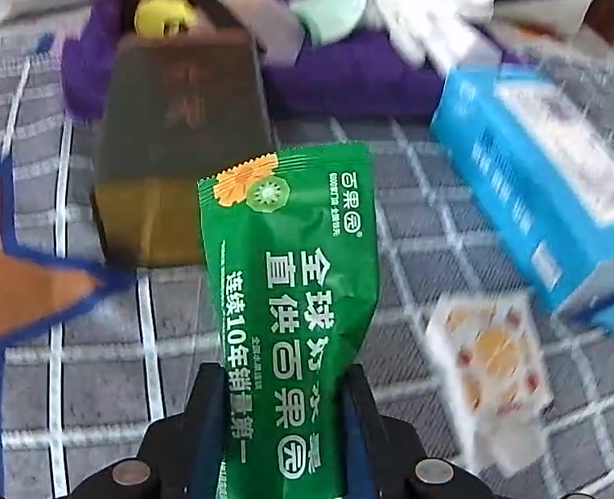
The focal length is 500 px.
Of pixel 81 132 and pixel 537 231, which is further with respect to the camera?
pixel 81 132

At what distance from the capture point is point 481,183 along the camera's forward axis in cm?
29.2

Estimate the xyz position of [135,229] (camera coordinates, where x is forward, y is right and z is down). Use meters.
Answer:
(0.207, -0.075, -0.009)

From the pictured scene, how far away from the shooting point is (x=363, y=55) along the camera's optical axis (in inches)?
14.73

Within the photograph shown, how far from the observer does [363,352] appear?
0.22 metres

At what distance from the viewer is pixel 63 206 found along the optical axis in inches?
9.45

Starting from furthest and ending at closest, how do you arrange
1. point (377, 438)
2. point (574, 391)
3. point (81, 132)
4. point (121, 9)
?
1. point (121, 9)
2. point (81, 132)
3. point (574, 391)
4. point (377, 438)

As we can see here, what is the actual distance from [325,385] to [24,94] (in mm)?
300

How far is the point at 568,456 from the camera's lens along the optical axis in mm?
207

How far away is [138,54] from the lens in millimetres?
237

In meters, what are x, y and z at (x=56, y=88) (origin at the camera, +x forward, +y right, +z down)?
(0.298, -0.172, -0.113)

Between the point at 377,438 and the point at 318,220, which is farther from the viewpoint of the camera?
the point at 318,220

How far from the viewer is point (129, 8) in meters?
0.33

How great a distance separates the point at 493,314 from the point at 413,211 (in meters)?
0.08

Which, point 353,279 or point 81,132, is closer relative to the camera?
point 353,279

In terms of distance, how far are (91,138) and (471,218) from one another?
0.23 m

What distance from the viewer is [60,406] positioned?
0.18 m

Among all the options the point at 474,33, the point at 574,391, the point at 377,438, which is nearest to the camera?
the point at 377,438

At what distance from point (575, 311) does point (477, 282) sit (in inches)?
2.62

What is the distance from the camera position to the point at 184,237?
0.22 m

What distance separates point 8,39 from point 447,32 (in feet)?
1.18

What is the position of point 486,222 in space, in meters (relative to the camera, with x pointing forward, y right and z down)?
(0.291, 0.111, -0.017)

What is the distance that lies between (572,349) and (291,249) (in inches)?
7.78
